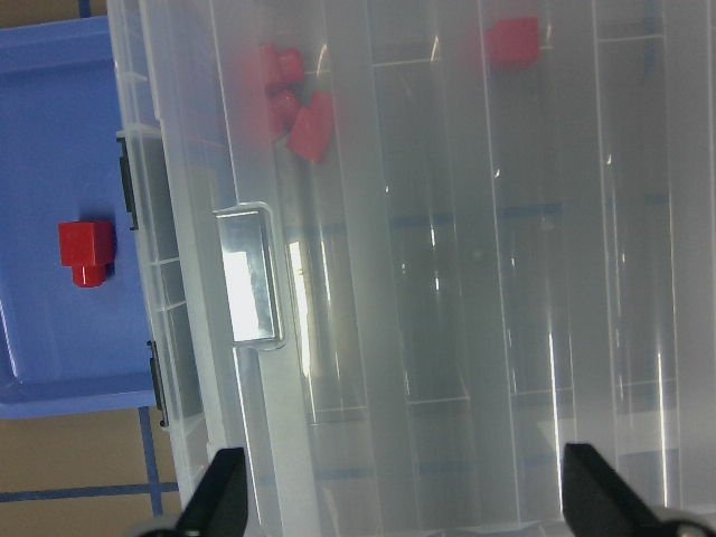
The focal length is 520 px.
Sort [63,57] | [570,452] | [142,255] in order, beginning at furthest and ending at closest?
1. [63,57]
2. [142,255]
3. [570,452]

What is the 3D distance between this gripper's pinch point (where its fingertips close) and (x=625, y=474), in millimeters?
268

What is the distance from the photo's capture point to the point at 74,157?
455 millimetres

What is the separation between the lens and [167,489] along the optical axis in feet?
1.617

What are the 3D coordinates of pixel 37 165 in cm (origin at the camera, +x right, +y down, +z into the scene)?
(-28.6, -9.3, 45.7)

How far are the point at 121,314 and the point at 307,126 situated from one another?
0.262 metres

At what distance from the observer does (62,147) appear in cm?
45.4

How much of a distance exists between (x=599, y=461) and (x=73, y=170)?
473 mm

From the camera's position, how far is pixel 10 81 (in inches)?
17.61

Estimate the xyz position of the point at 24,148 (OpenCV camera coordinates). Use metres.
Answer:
(-0.297, -0.108, 0.455)

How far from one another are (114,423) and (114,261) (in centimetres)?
15.3

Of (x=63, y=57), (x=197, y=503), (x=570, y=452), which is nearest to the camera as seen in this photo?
(x=197, y=503)

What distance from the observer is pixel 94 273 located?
44.6 centimetres

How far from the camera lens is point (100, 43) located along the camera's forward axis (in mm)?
429

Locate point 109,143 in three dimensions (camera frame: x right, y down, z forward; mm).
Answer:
(-220, -111, 452)

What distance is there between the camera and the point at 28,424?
486mm

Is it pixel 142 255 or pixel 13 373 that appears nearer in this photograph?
pixel 142 255

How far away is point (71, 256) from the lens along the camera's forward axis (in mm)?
434

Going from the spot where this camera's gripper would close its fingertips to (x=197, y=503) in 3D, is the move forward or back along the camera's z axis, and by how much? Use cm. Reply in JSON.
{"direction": "back", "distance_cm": 4.4}

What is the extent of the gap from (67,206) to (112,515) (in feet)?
0.970

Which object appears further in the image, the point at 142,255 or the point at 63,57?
the point at 63,57

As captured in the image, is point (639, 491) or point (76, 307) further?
point (76, 307)

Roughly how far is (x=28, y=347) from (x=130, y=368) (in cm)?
9.7

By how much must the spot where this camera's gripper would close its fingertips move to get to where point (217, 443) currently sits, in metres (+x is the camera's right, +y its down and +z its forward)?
(-0.102, 0.051, 0.164)

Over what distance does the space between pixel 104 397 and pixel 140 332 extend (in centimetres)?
6.3

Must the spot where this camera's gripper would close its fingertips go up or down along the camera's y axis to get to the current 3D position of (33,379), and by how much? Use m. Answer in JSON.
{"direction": "down", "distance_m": 0.044}

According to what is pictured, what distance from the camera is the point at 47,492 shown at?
1.627 ft
